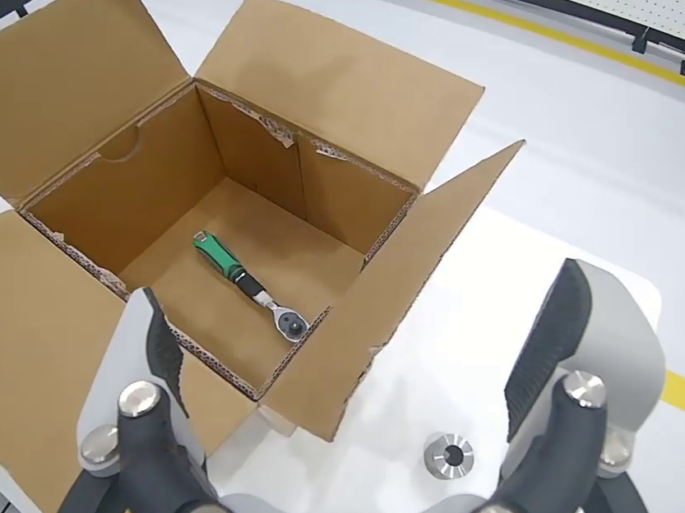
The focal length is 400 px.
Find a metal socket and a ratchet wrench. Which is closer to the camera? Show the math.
Metal socket: pixel (446, 458), depth ≈ 40.5 cm
Ratchet wrench: pixel (250, 284), depth ≈ 47.4 cm
Comparison: 40.5 < 47.4
Closer to the camera: metal socket
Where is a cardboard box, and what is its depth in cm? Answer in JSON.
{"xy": [6, 306], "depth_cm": 28.9}
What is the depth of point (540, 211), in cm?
138.7
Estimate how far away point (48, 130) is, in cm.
37.2
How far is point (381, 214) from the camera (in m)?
0.435
